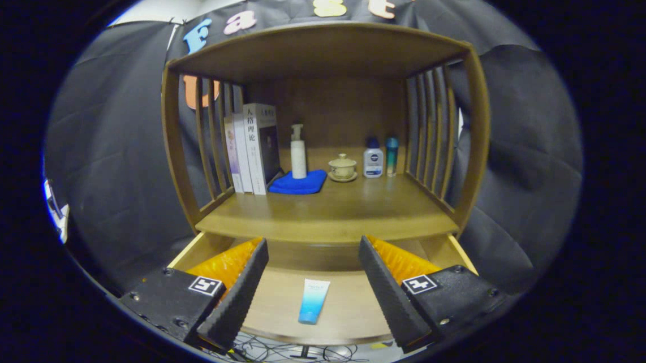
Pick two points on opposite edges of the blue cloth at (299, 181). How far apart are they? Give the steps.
Physical span ≈ 14.3 cm
Edge pixels: (273, 183), (324, 181)
Span in pixels = sqrt((324 - 273)^2 + (183 - 181)^2) = 51 px
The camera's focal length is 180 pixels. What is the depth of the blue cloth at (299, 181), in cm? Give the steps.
Distance from the camera = focal length * physical span / span in pixels = 180 * 14.3 / 51 = 50.5 cm
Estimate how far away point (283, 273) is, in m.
0.313
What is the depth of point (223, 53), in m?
0.241
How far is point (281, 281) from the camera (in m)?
0.292
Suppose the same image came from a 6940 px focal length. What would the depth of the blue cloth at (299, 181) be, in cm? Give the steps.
Distance from the camera = focal length * physical span / span in pixels = 6940 * 14.3 / 51 = 1945.9 cm
